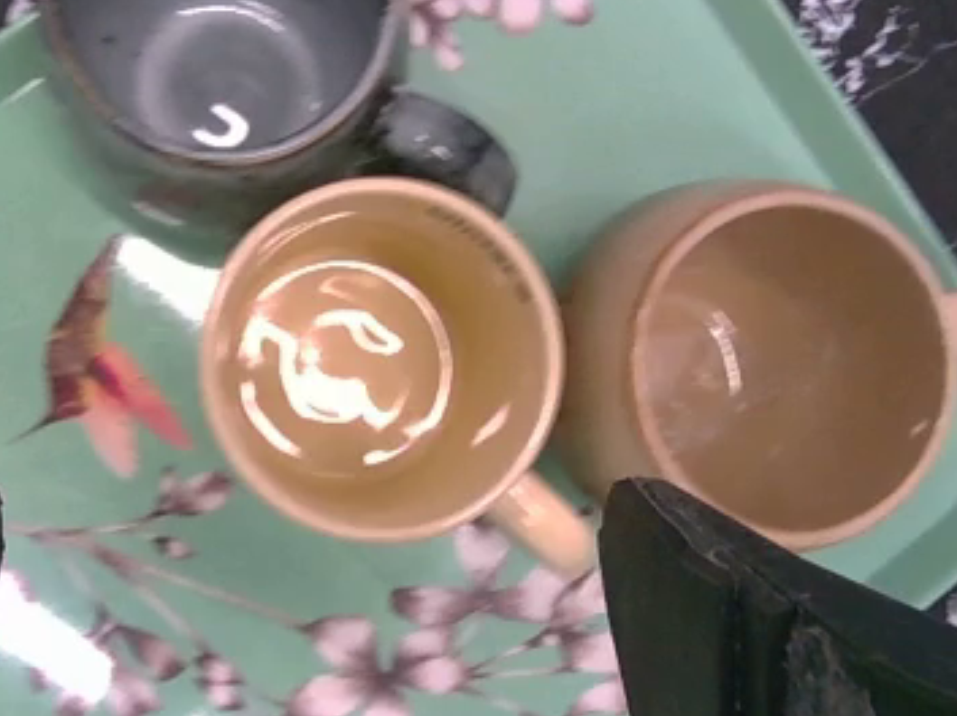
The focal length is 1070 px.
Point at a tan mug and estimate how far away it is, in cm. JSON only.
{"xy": [383, 351], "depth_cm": 32.4}
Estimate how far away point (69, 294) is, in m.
0.321
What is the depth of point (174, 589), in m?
0.324
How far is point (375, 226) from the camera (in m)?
0.271
